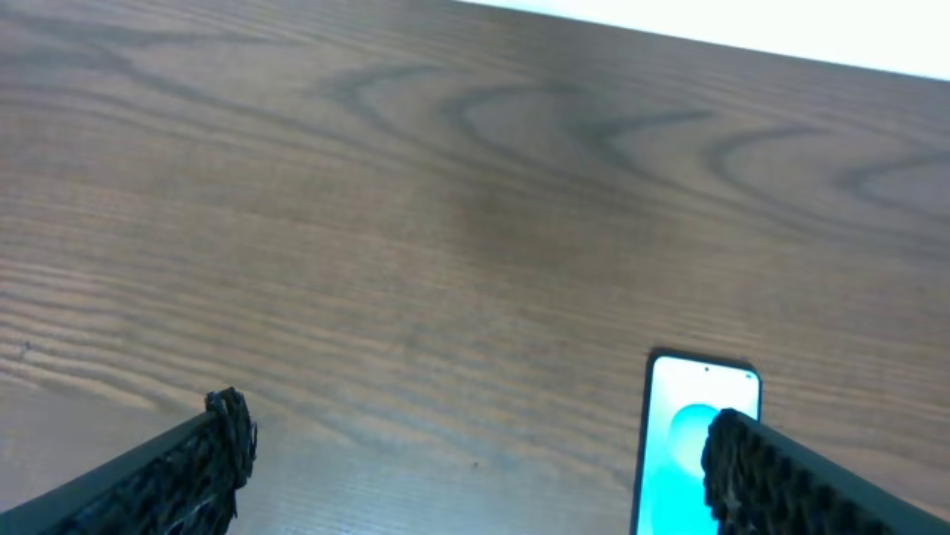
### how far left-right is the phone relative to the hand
Right by 14.7cm

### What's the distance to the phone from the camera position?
32.0cm

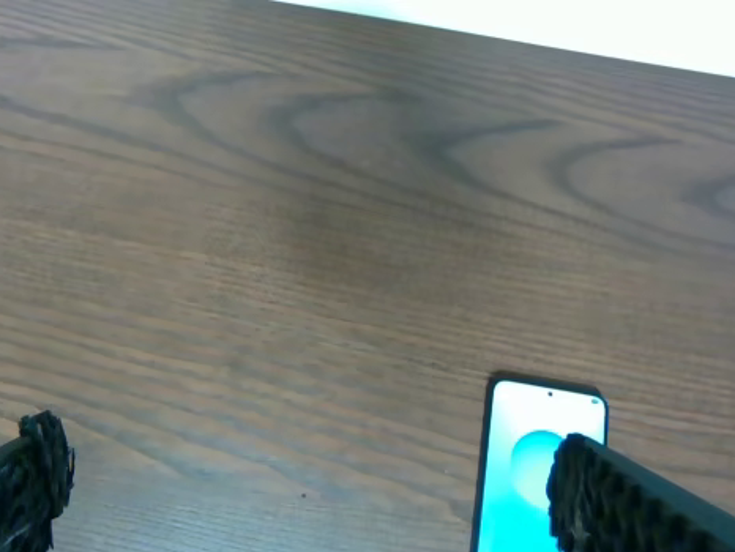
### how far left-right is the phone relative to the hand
Right by 14.4cm

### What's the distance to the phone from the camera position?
32.1cm

